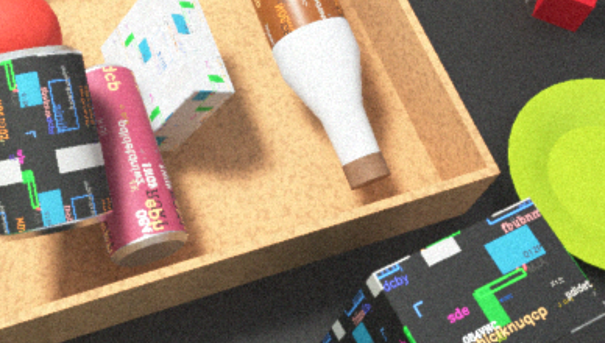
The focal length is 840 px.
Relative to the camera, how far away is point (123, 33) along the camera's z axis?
1.999ft

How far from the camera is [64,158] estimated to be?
48.2cm

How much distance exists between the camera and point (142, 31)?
592 millimetres

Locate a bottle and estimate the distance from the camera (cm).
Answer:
[303, 22], 59.7 cm

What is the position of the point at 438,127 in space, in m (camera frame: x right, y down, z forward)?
(0.098, -0.033, 0.628)

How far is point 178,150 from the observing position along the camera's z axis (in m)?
0.628

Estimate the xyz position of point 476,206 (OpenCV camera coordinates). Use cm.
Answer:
(12.7, 2.5, 65.1)

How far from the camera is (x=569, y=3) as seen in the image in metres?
0.703

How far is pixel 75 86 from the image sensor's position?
19.45 inches

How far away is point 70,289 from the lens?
1.883ft

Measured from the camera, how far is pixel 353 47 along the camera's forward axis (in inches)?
23.84

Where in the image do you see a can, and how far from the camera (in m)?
[133, 172], 0.540 m
